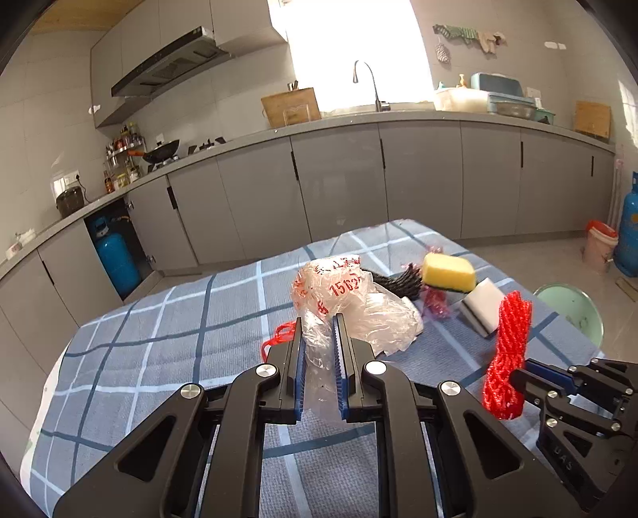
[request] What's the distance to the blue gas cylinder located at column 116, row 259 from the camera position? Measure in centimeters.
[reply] 132.6 cm
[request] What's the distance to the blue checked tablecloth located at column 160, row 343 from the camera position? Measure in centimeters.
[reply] 32.9 cm
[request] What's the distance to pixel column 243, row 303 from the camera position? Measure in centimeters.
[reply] 38.6 cm
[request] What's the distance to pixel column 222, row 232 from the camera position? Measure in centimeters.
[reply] 140.7 cm
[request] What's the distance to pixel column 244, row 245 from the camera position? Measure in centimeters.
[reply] 143.2 cm
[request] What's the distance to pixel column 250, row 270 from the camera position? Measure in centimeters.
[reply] 47.6 cm
